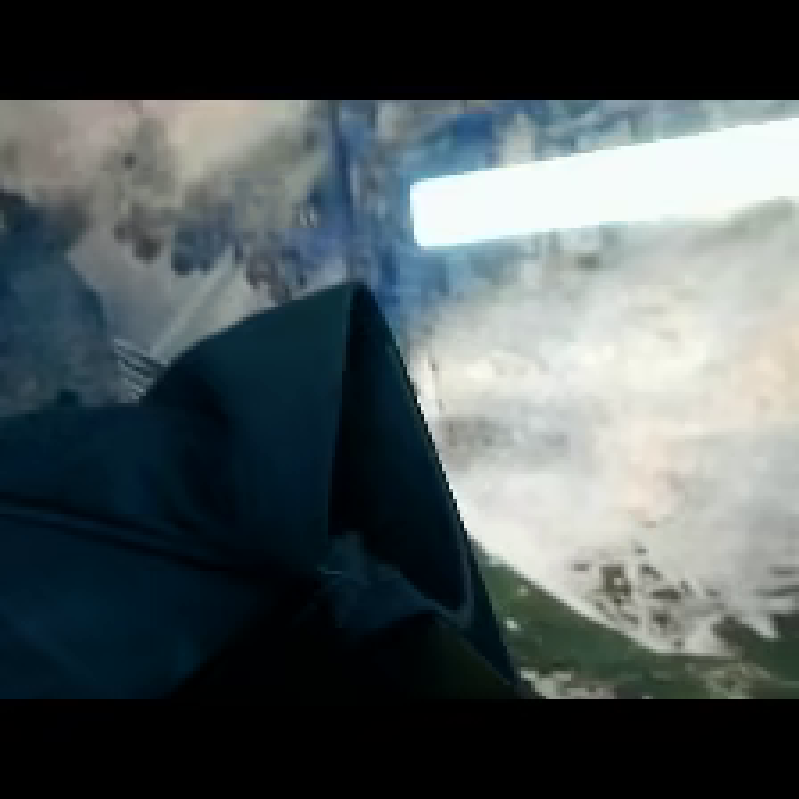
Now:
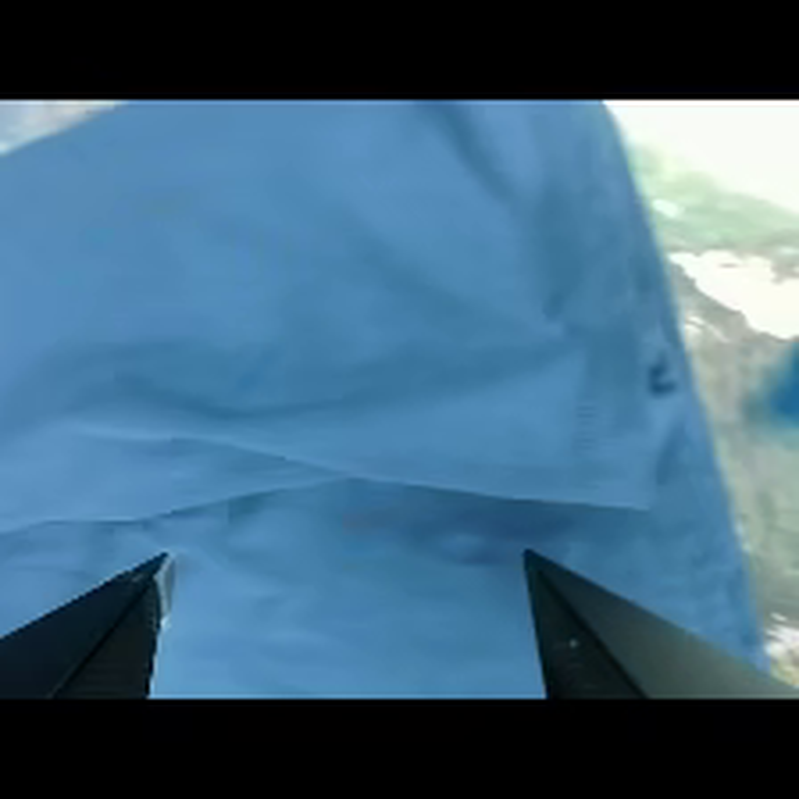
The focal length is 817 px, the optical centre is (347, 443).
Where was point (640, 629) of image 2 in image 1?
on the gripper
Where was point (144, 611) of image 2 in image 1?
on the gripper
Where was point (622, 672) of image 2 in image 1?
on the gripper
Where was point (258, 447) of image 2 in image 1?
out of view
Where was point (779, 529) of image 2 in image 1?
out of view
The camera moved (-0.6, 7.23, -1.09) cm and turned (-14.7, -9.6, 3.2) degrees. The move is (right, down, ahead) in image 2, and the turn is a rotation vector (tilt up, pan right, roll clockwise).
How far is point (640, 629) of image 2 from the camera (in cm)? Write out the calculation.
Same point in image 1: it moves with the camera, so can't triangulate
Depth ≈ 14.7 cm
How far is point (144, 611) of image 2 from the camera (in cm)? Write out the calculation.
Same point in image 1: it moves with the camera, so can't triangulate
Depth ≈ 17.5 cm
